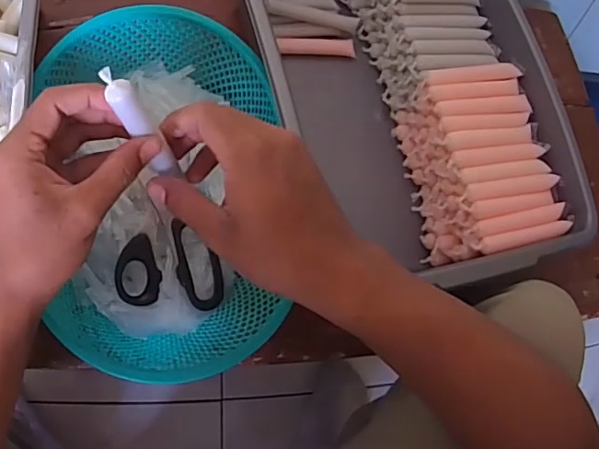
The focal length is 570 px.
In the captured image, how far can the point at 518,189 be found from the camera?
1.742ft

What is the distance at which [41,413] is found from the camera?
693mm

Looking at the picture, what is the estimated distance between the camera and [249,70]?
0.49 meters

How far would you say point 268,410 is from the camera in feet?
2.57

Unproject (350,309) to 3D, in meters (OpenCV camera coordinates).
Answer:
(0.031, 0.048, 0.325)

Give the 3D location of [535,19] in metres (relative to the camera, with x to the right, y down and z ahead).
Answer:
(0.372, -0.282, 0.750)

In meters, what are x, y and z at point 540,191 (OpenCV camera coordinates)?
(0.251, -0.029, 0.538)

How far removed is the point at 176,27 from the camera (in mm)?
474

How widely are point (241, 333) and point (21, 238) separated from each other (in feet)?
0.65

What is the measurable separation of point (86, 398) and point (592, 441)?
2.092 ft

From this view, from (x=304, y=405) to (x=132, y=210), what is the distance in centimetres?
43.9

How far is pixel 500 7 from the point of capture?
572mm

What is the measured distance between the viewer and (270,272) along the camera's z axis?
1.073 feet

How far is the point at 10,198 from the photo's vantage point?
285 mm

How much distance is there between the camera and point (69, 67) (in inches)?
17.59
